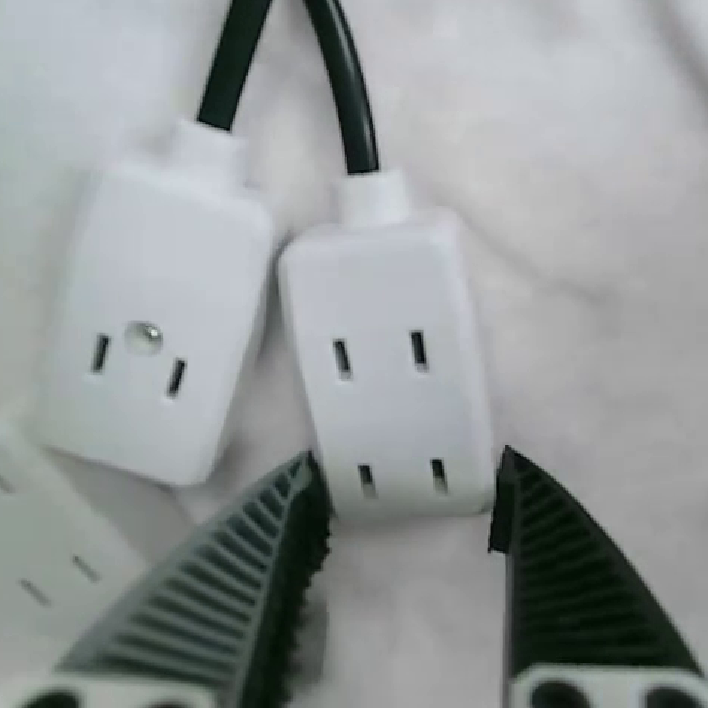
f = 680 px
1. what depth is the black lead at
Measure in cm.
about 9.9 centimetres
2. From where this photo was taken, how far away is the white outlet socket, in cm?
about 10.8 centimetres
3. The white outlet socket: how wide, in cm?
about 2.9 centimetres
4. Estimate the actual length of the white outlet socket. Measure in cm.
about 5.8 centimetres
